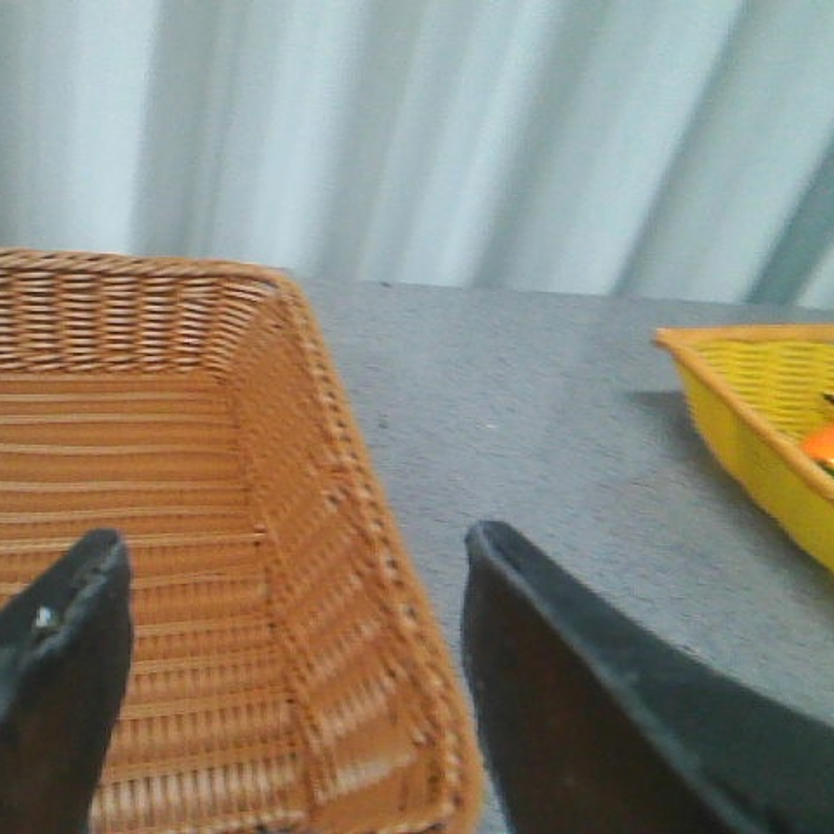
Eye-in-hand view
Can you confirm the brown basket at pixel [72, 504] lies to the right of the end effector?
Nope.

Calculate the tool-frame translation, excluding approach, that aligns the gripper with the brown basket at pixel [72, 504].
9.6 cm left, then 11.3 cm down.

